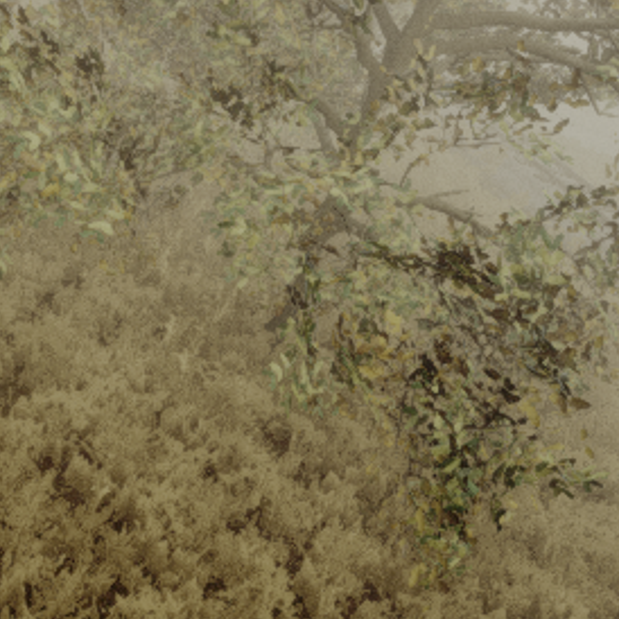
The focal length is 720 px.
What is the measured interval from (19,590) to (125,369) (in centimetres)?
231

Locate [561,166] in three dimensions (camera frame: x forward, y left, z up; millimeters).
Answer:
(21167, -7552, 4401)

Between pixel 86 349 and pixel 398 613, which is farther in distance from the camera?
pixel 86 349

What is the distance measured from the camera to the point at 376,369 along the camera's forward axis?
19.0 ft

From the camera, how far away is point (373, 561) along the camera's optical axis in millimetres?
7184

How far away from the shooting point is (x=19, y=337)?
22.7 ft

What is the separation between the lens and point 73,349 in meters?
7.55

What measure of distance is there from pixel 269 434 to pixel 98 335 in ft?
7.19

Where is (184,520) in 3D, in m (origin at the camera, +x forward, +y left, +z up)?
(6.92, 1.11, -1.78)

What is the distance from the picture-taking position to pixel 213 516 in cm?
667

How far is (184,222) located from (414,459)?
5.53 meters

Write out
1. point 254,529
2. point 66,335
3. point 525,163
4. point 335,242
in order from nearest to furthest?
point 254,529, point 66,335, point 335,242, point 525,163

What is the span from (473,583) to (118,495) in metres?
3.66

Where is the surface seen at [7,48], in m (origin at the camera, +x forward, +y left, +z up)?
(4.85, 2.13, 1.85)

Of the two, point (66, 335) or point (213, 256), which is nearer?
point (66, 335)

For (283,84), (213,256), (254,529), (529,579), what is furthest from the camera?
(213,256)

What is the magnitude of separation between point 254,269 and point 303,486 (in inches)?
94.2

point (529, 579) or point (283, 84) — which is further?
point (529, 579)

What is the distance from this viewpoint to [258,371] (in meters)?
8.10

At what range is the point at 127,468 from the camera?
676cm

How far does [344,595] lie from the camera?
22.9 feet

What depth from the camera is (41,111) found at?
16.5ft
